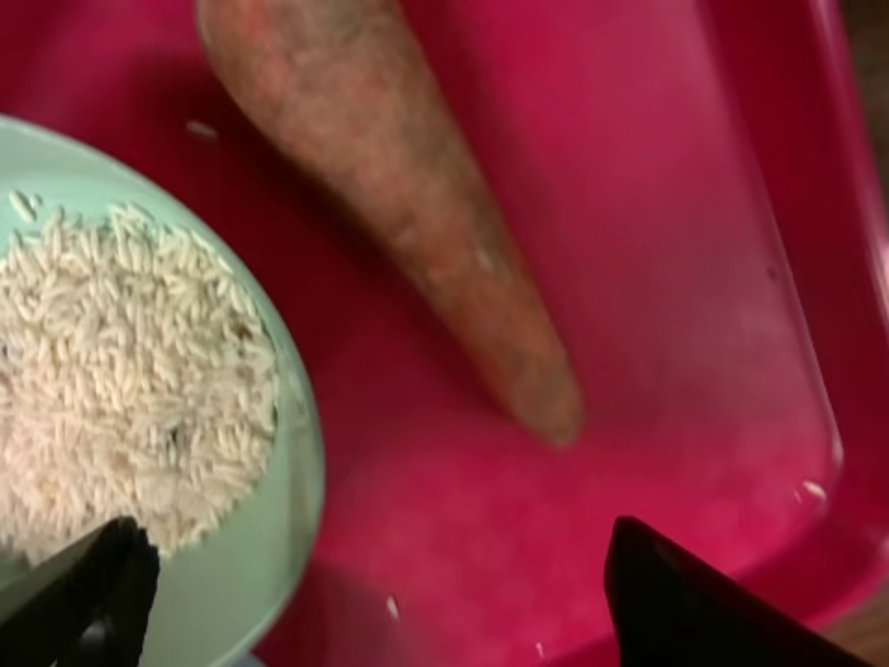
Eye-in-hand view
In the image, to point at the orange carrot at (399, 206), up or down for the end effector? -> up
left/right distance from the fingertips to the orange carrot at (399, 206)
Answer in centimetres. Leave out the unit. Positive means right. -> +0.4
Question for the scene: gripper goes 6.4 centimeters ahead in its facing direction — is the orange carrot at (399, 206) still beyond it? -> No.
